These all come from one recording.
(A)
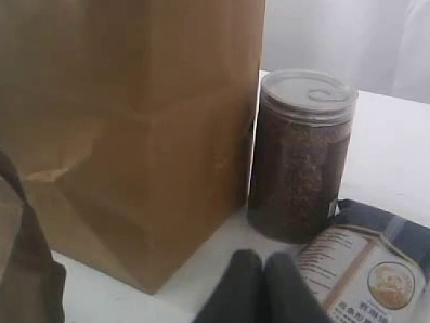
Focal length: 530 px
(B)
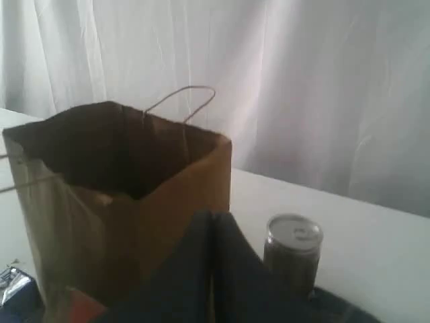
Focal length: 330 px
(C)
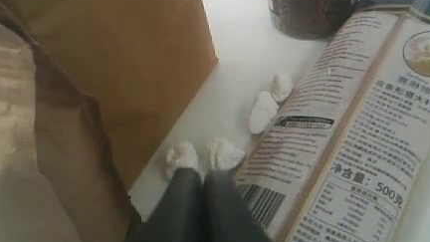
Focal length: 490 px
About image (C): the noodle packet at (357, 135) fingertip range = 18.1 cm
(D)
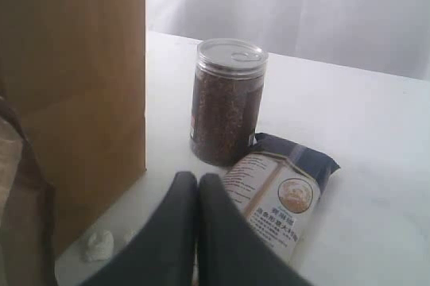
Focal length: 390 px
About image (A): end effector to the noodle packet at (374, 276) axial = 20.4 cm
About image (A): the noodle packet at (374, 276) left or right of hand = Right
